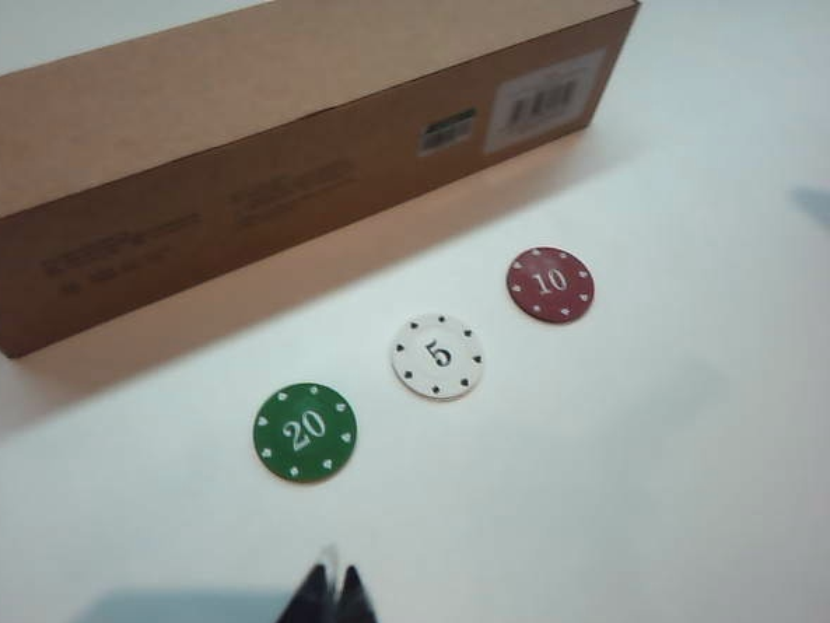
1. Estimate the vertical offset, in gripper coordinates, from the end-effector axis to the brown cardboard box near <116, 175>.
Up: 2.6 centimetres.
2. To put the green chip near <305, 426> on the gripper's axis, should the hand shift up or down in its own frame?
Down.
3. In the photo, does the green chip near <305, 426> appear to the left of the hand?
Yes.
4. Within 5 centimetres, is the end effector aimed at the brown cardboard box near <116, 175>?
No.
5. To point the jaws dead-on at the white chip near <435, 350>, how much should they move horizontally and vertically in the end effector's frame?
Right: 2.5 centimetres, down: 5.1 centimetres.
